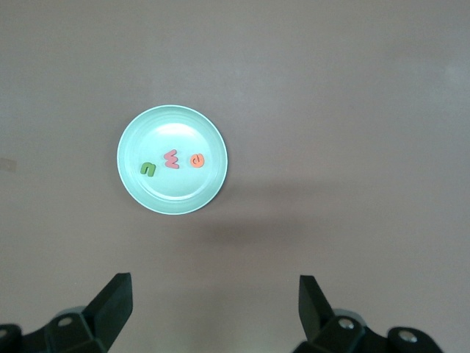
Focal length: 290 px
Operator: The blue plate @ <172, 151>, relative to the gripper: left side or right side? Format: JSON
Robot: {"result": "left"}
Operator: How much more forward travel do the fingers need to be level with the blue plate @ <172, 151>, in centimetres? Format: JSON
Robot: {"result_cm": 37.5}
